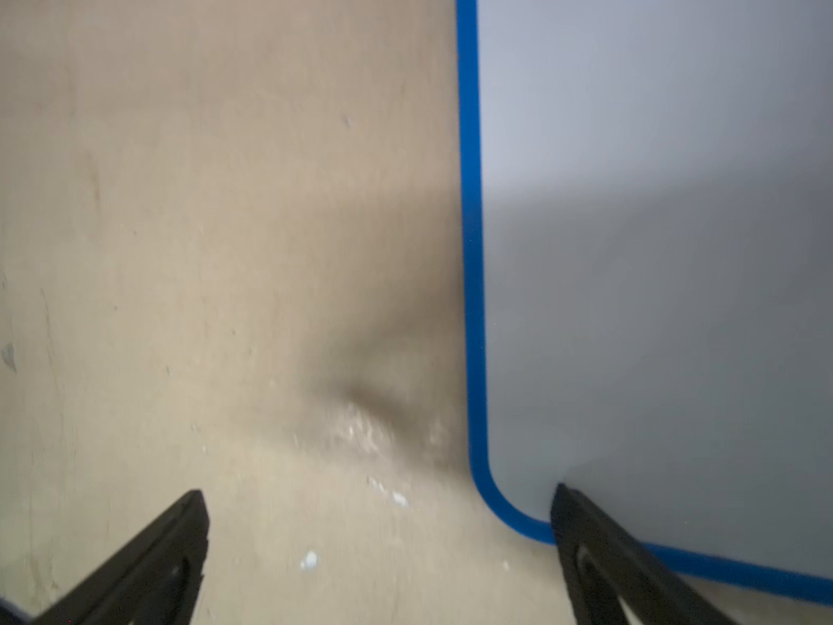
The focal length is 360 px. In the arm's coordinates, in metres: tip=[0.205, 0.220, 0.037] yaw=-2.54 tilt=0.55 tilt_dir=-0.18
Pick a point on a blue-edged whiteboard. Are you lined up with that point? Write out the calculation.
Blue-edged whiteboard: pixel (678, 275)
Going straight down, the gripper lands at: (421, 463)
Error right in the image ≈ 0.067 m
Error up in the image ≈ 0.061 m
Image right, in the arm's axes = (cos(yaw), sin(yaw)) = (cos(-2.54), sin(-2.54)) = (-0.824, -0.566)
Image up, in the arm's axes = (-sin(yaw), cos(yaw)) = (0.566, -0.824)
Move = error right × image right + error up × image up = 0.067 × (-0.824, -0.566) + 0.061 × (0.566, -0.824) = (-0.021, -0.088) m
Target = tip + move = (0.205, 0.220) + (-0.021, -0.088) = (0.184, 0.132) m
Distance to move = √((-0.021)² + (-0.088)²) = 0.090 m
Lined up (within 0.02 m)? 0.090 ≥ 0.02, so no
